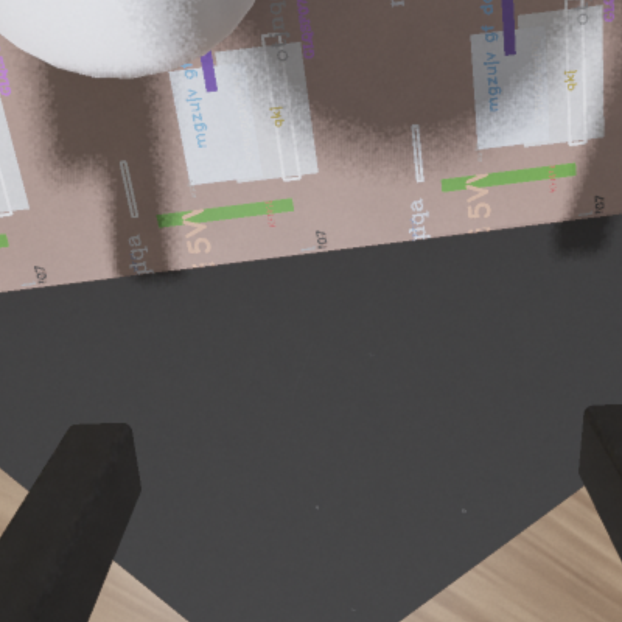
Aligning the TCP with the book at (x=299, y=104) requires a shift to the left.
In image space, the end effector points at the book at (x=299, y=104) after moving up.
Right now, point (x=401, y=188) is 5.8 cm from the gripper tips.
